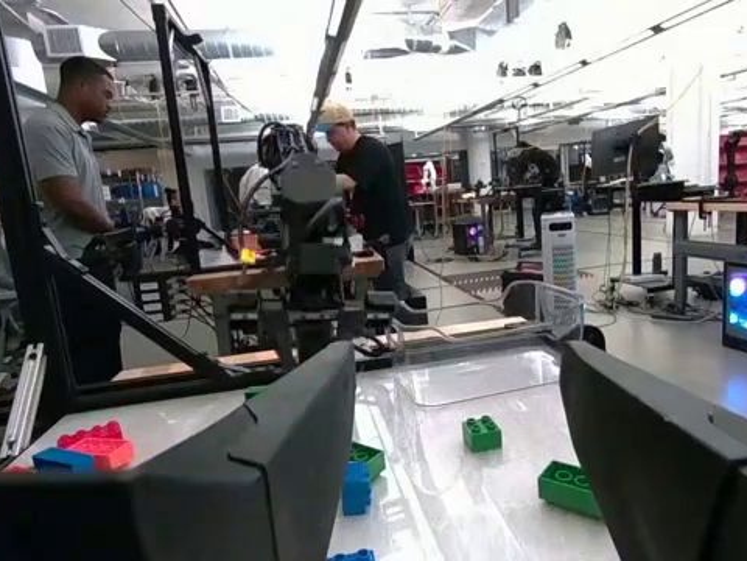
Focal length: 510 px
Question: Side offset from my fingertips to the small green block at (483, 433)?
A. right 7cm B. left 7cm
Answer: A

Question: How far to go forward till I'm level with the small green block at (483, 433)?
A. 33cm B. 47cm C. 23cm
Answer: A

Question: To aim the TCP right at the small green block at (483, 433), is that up or down in the image?
A. down B. up
Answer: A

